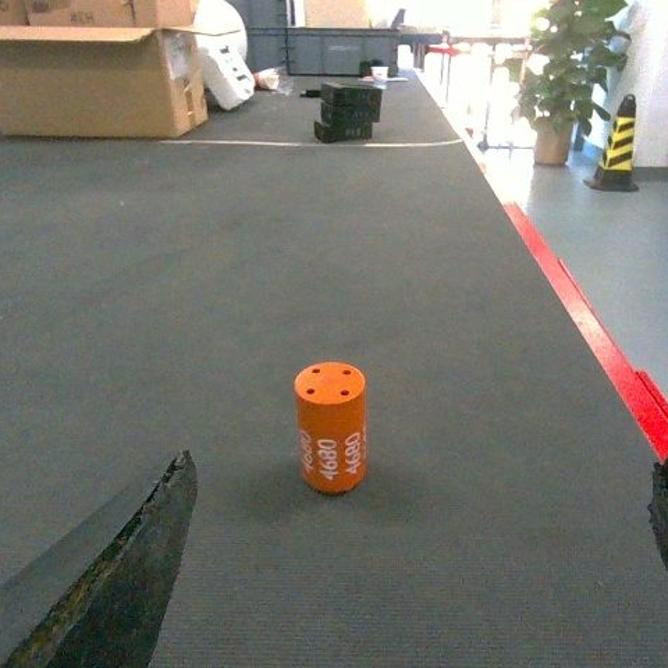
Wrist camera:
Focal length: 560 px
**Question:** How wide do my fingers need to spread to hold the orange cap in centimetres? Roughly is fine.
**Answer:** 4 cm

**Question:** How far back from the lens is the orange cap in centimetres? Roughly is fine.
**Answer:** 34 cm

**Question:** What's the real length of the orange cap, longest dimension in centimetres? Roughly is fine.
**Answer:** 9 cm

